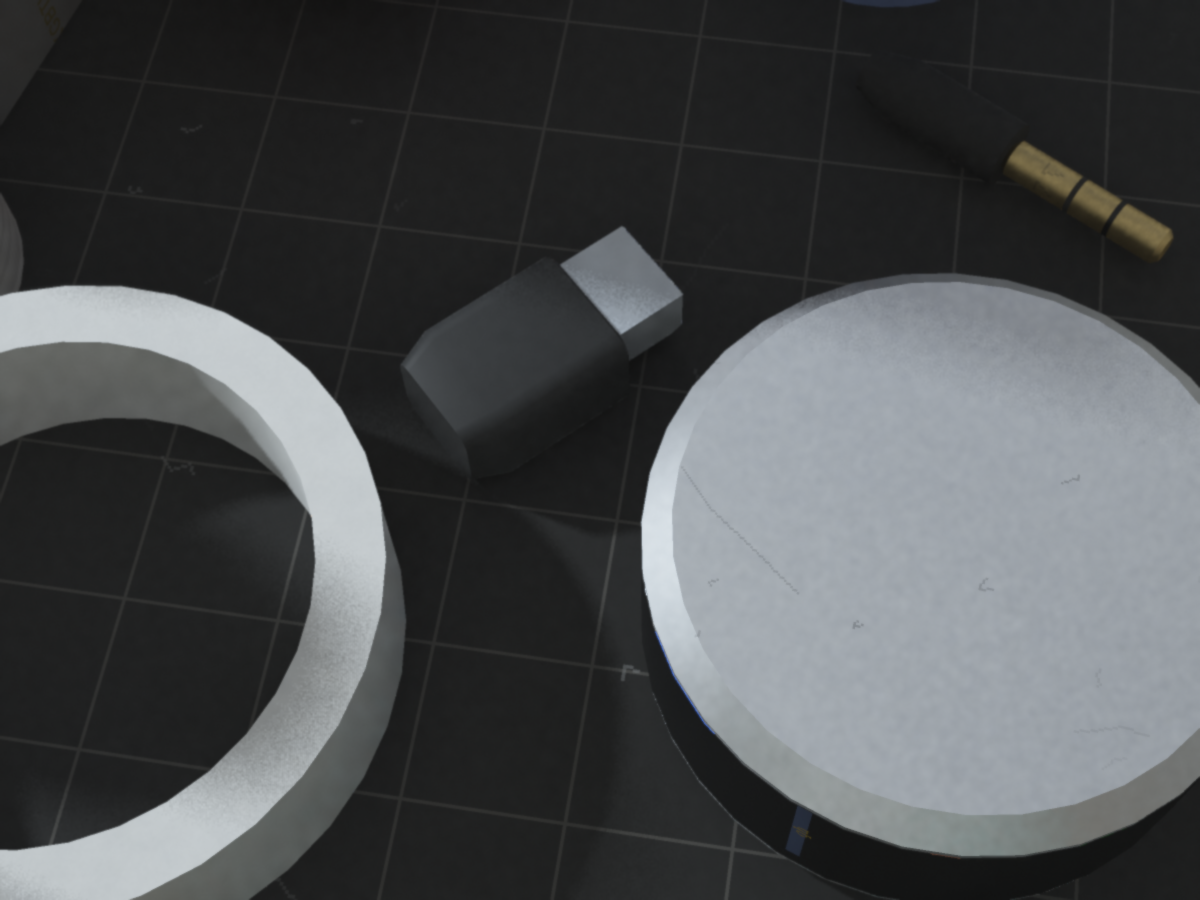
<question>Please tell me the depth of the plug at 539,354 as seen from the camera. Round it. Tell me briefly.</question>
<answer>The range from the camera to the plug at 539,354 is 27 cm.</answer>
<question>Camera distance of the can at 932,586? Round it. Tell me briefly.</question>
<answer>The can at 932,586 lies at roughly 23 cm from the camera.</answer>
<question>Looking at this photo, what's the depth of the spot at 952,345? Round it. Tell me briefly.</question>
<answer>The spot at 952,345 has a depth from the camera of 25 cm.</answer>
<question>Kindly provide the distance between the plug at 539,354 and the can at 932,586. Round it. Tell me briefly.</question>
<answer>The Euclidean distance from the plug at 539,354 to the can at 932,586 measures 7 cm.</answer>
